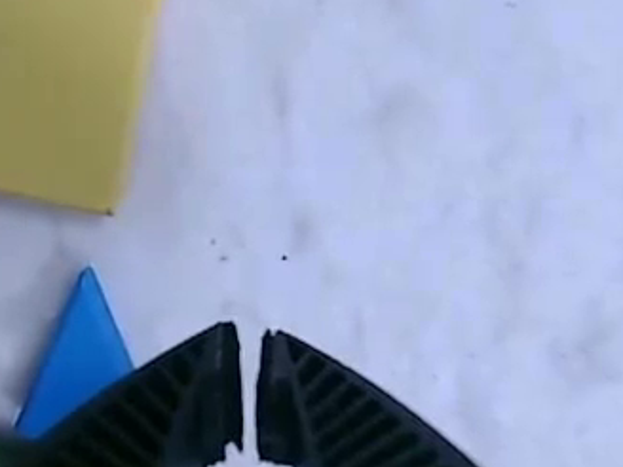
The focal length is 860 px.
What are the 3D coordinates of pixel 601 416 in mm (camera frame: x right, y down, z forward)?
(57, 36, 177)

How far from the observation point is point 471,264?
170 mm

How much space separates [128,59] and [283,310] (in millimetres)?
56

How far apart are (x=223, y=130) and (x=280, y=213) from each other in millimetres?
19

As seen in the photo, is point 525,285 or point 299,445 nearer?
point 299,445

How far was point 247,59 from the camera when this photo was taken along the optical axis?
0.160 metres

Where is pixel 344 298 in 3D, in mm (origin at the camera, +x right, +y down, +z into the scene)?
(6, 13, 170)

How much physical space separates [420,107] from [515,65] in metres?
0.019

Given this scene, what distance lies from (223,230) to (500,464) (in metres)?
0.073

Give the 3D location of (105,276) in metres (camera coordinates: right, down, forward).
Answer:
(-0.040, 0.008, 0.166)

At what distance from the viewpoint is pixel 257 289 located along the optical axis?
169 mm

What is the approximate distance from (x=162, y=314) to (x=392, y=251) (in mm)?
47

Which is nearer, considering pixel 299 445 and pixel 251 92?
pixel 299 445

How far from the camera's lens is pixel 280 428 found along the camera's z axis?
0.118 metres

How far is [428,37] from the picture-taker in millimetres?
161

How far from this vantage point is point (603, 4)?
16.2 centimetres

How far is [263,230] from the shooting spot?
0.166 m

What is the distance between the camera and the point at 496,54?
0.163m

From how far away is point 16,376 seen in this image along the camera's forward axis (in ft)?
0.555

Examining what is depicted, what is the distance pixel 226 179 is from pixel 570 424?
8.4 centimetres
